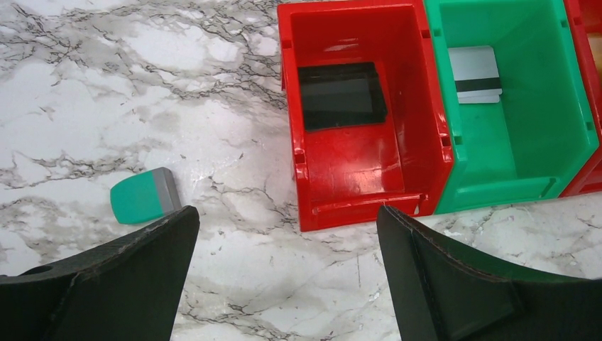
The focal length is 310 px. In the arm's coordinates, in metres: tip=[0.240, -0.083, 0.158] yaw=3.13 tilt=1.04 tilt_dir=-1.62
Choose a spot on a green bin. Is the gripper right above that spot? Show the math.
Green bin: pixel (525, 138)
Going straight down, the gripper lands at: (284, 220)
Gap right in the picture ≈ 0.234 m
Gap up in the picture ≈ 0.078 m
Picture right, in the arm's axes = (cos(yaw), sin(yaw)) = (cos(3.13), sin(3.13)) = (-1.000, 0.012)
Picture up, in the arm's axes = (-sin(yaw), cos(yaw)) = (-0.012, -1.000)
Move = gap right × picture right + gap up × picture up = 0.234 × (-1.000, 0.012) + 0.078 × (-0.012, -1.000) = (-0.235, -0.075) m
Goal = tip + move = (0.240, -0.083) + (-0.235, -0.075) = (0.005, -0.158) m
Distance to move = √((-0.235)² + (-0.075)²) = 0.247 m
Lined up (within 0.02 m)? 0.247 ≥ 0.02, so no
